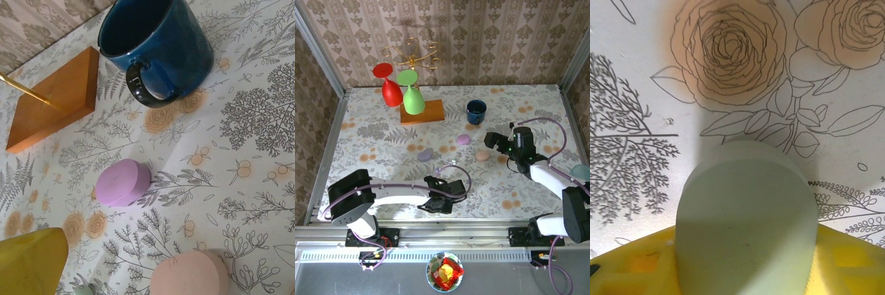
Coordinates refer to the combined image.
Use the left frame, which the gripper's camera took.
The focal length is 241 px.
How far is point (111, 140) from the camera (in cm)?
30.4
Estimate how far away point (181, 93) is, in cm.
24.9
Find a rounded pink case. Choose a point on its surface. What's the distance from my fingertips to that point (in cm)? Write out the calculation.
Where the fingertips would meet: pixel (186, 238), depth ≈ 9.3 cm
Rounded pink case: pixel (191, 273), depth ≈ 16.7 cm
Ahead = object depth − fingertip depth = 16.7 − 9.3 = 7.4 cm
Right of the fingertips ≈ 0.4 cm
Down from the fingertips ≈ 5.2 cm
Straight-line distance = √(ahead² + right² + down²) = √(7.4² + 0.4² + 5.2²) = 9.1 cm
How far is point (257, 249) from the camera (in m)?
0.17
